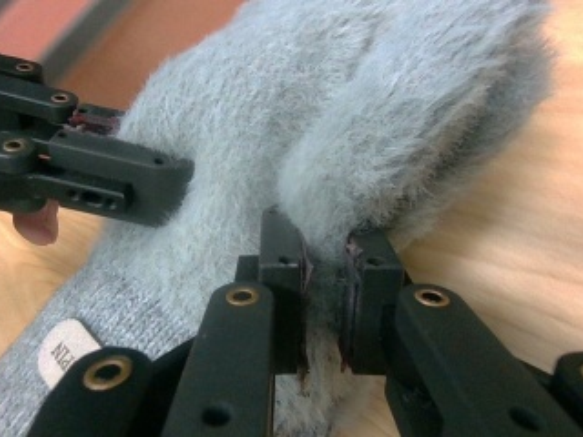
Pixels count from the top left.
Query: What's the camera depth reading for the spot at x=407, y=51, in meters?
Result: 0.094 metres
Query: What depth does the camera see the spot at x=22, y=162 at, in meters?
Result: 0.095 metres
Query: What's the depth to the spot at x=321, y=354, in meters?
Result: 0.092 metres
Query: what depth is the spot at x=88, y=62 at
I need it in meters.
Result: 0.217 metres
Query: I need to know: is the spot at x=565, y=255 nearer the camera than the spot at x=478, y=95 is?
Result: no
